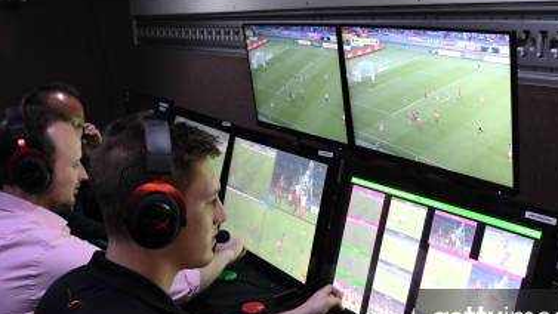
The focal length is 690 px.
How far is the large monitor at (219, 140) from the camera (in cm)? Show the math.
Opposite edges: (175, 115), (222, 171)
True span ≈ 23.6 cm
Span in the image = √((222 - 175)² + (171 - 115)²) = 73 px
Depth = focal length × true span / span in the image = 690 × 23.6 / 73 = 223.1 cm
